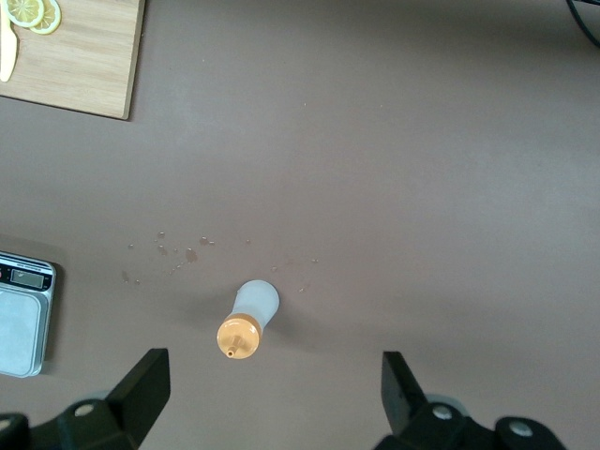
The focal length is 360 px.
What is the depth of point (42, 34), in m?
0.564
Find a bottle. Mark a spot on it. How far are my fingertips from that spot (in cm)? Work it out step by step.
Where the fingertips would meet: pixel (278, 358), depth ≈ 16.4 cm
Bottle: pixel (257, 300), depth ≈ 53.4 cm
Ahead = object depth − fingertip depth = 53.4 − 16.4 = 37.0 cm
Right of the fingertips ≈ -5.5 cm
Down from the fingertips ≈ 4.9 cm
Total distance = √(ahead² + right² + down²) = √(37.0² + (-5.5)² + 4.9²) = 37.7 cm
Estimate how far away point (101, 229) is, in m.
0.608
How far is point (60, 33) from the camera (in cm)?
56.3
